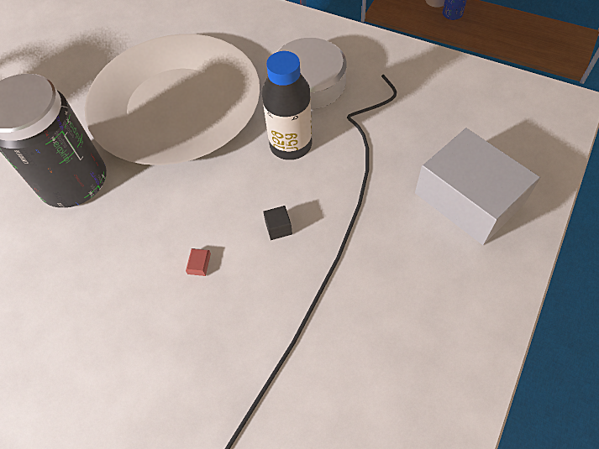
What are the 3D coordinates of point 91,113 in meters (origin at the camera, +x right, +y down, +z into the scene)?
(-0.232, -0.123, 0.588)

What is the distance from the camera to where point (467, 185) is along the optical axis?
48.3 cm

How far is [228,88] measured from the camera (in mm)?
613

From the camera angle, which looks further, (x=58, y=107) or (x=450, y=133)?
(x=450, y=133)

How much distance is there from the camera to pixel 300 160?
22.21 inches

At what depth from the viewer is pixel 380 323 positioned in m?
0.470

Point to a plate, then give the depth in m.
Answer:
(171, 99), 0.612 m

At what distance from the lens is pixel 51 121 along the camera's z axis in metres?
0.459

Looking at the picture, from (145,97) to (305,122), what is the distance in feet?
0.690

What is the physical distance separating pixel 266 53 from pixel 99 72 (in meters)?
0.199

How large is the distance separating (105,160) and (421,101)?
0.355 m

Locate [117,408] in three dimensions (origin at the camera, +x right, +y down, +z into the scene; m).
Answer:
(-0.153, 0.154, 0.443)

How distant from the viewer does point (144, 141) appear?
1.900 ft

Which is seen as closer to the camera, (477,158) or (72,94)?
(477,158)

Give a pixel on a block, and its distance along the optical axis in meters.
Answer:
[277, 222], 0.501 meters

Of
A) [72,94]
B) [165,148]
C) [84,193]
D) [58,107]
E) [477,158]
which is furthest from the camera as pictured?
[72,94]

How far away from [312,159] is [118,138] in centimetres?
21.2

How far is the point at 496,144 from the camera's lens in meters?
0.563

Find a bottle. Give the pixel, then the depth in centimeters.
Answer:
[286,107], 49.6 centimeters

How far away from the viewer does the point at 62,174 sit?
499 mm
